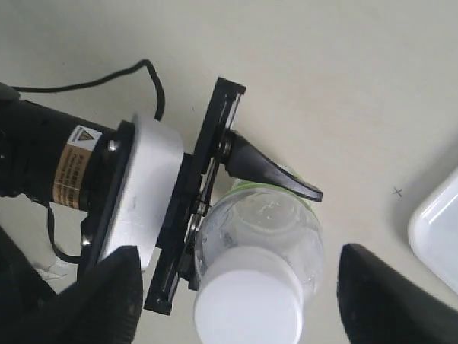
**Which of the cap at x=249, y=300 or the bottle at x=259, y=247 has the larger y coordinate if y increases upward in the image?**
the bottle

**Taking the top-left corner as the origin, which would have the minimum y pixel coordinate, the bottle at x=259, y=247 or the cap at x=249, y=300?**
the bottle

